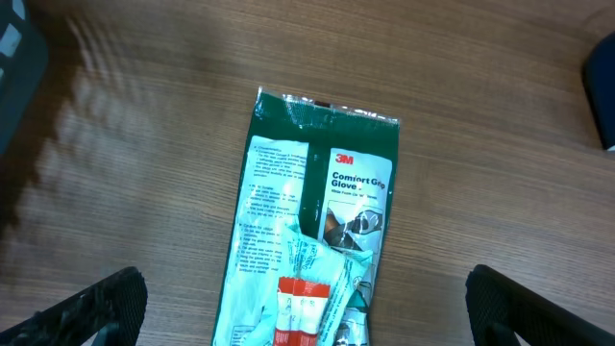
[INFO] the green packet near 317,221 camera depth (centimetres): 26.5
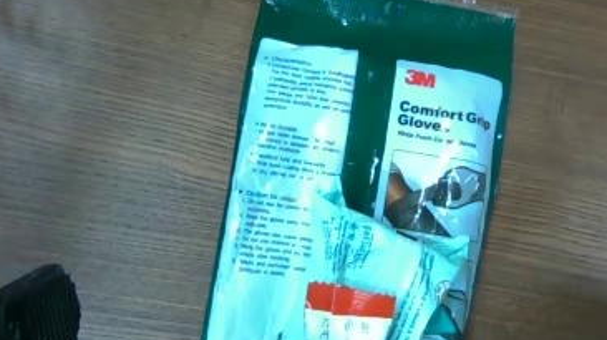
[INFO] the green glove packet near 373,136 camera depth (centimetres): 26.8
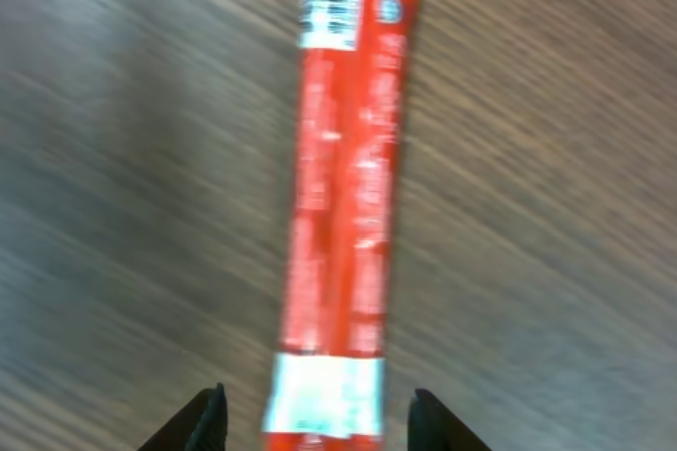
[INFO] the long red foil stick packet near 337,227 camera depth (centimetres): 13.6
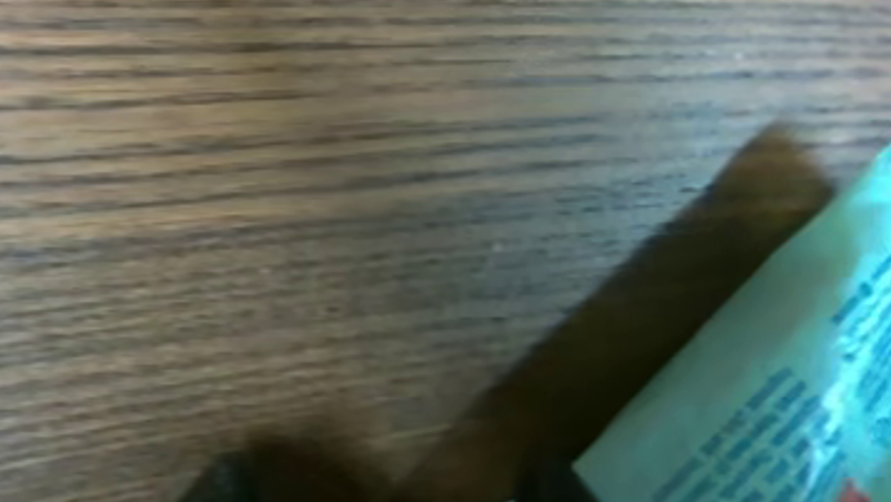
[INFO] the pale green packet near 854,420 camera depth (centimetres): 10.7
